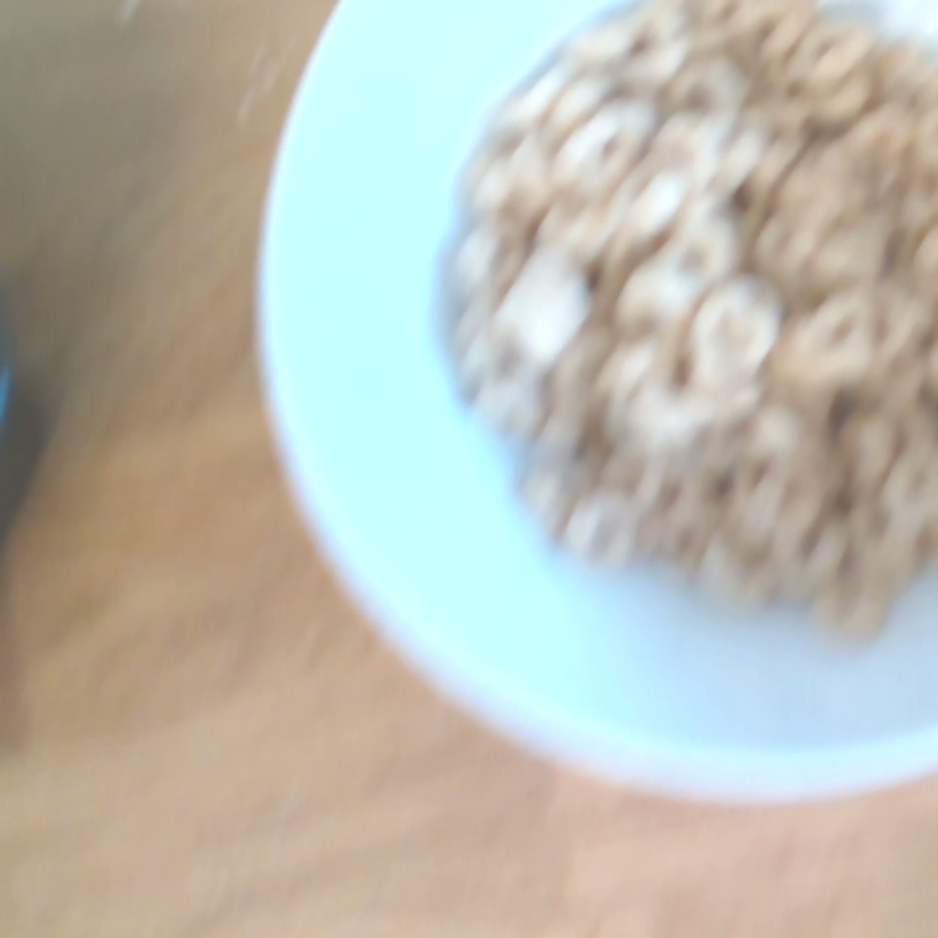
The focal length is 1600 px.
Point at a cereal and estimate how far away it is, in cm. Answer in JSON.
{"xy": [753, 435], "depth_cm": 27.0}
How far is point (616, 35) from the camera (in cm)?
29.0
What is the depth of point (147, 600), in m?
0.309
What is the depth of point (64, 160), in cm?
33.1
